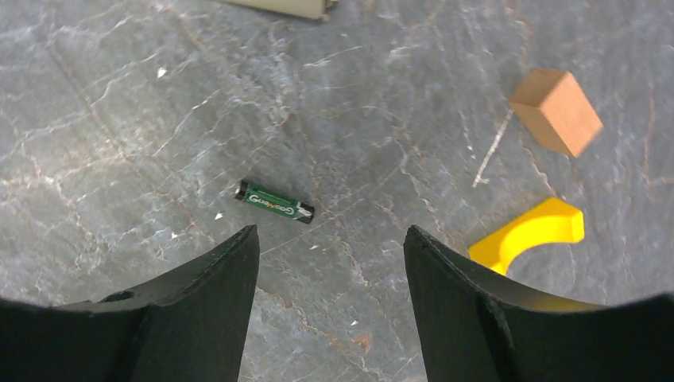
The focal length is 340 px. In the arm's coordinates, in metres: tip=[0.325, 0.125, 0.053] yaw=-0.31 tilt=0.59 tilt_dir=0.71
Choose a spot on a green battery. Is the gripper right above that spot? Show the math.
Green battery: at (253, 195)
Where the gripper would land: (305, 193)
Offset right in the picture ~ -0.029 m
Offset up in the picture ~ 0.004 m
Picture right, in the arm's axes = (cos(yaw), sin(yaw)) = (cos(-0.31), sin(-0.31)) = (0.952, -0.305)
Picture up, in the arm's axes = (-sin(yaw), cos(yaw)) = (0.305, 0.952)
Move = offset right * picture right + offset up * picture up = -0.029 * (0.952, -0.305) + 0.004 * (0.305, 0.952) = (-0.026, 0.013) m
New position = tip + move = (0.325, 0.125) + (-0.026, 0.013) = (0.299, 0.138) m
Distance to move = sqrt((-0.026)**2 + 0.013**2) = 0.029 m
Lined up (within 0.02 m)? 0.029 >= 0.02, so no
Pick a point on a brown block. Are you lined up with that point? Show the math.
Brown block: at (548, 101)
Where the gripper would land: (305, 193)
Offset right in the picture ~ 0.128 m
Offset up in the picture ~ 0.047 m
Picture right, in the arm's axes = (cos(yaw), sin(yaw)) = (cos(-0.31), sin(-0.31)) = (0.952, -0.305)
Picture up, in the arm's axes = (-sin(yaw), cos(yaw)) = (0.305, 0.952)
Move = offset right * picture right + offset up * picture up = 0.128 * (0.952, -0.305) + 0.047 * (0.305, 0.952) = (0.136, 0.006) m
New position = tip + move = (0.325, 0.125) + (0.136, 0.006) = (0.461, 0.131) m
Distance to move = sqrt(0.136**2 + 0.006**2) = 0.136 m
Lined up (within 0.02 m)? 0.136 >= 0.02, so no
